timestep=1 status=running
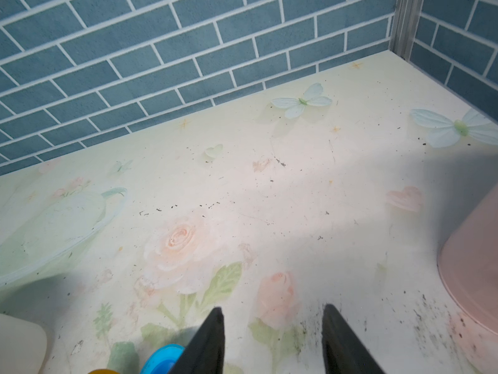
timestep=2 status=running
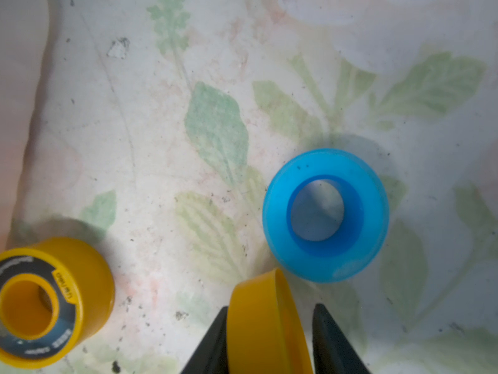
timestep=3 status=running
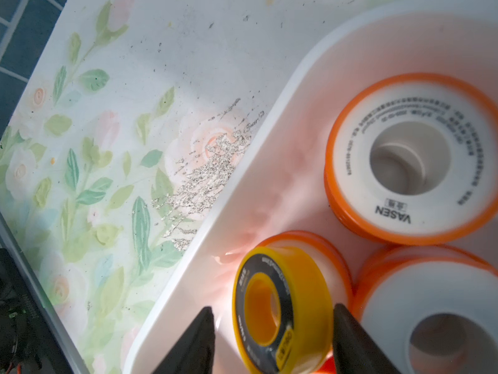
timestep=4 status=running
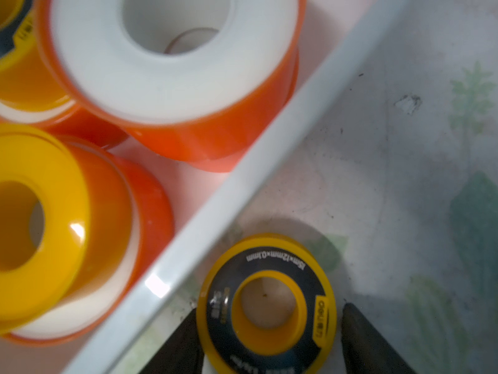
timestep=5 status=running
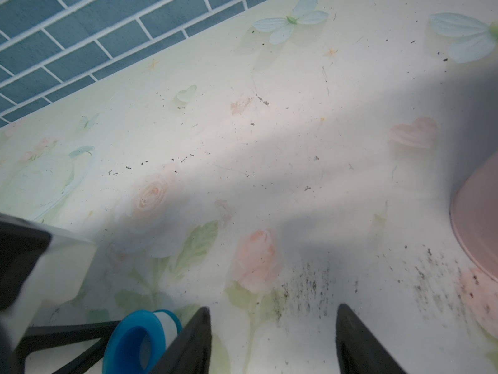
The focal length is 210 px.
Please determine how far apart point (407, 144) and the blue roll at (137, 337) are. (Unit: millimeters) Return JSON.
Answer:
{"answer_mm": 280}
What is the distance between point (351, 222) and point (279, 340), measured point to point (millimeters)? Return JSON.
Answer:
{"answer_mm": 103}
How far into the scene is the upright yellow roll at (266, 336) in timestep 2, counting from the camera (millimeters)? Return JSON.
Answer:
{"answer_mm": 61}
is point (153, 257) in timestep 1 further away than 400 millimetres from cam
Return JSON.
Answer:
{"answer": false}
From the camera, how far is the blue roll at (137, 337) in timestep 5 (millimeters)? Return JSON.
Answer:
{"answer_mm": 176}
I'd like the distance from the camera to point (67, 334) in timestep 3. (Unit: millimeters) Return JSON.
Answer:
{"answer_mm": 238}
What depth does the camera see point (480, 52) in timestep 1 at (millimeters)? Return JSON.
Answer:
{"answer_mm": 300}
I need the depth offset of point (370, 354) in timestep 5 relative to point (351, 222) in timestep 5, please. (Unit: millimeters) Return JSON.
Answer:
{"answer_mm": -108}
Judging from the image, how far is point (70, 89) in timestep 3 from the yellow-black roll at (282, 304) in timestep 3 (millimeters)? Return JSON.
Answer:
{"answer_mm": 352}
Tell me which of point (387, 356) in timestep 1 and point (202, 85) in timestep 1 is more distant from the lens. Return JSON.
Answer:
{"answer": "point (202, 85) in timestep 1"}
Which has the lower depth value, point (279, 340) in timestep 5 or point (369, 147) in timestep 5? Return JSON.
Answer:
{"answer": "point (279, 340) in timestep 5"}
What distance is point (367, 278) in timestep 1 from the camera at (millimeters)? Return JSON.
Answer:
{"answer_mm": 193}
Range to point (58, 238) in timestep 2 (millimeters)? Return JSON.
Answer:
{"answer_mm": 121}
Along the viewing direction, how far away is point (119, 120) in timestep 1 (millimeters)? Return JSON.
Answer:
{"answer_mm": 542}
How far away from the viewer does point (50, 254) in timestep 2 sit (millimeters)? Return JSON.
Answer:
{"answer_mm": 107}
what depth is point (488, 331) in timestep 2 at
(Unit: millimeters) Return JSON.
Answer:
{"answer_mm": 103}
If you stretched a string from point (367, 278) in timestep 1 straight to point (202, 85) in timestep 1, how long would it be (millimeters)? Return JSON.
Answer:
{"answer_mm": 472}
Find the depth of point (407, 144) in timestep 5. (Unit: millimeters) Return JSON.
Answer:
{"answer_mm": 181}
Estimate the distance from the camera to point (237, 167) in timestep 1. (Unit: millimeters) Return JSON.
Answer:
{"answer_mm": 347}
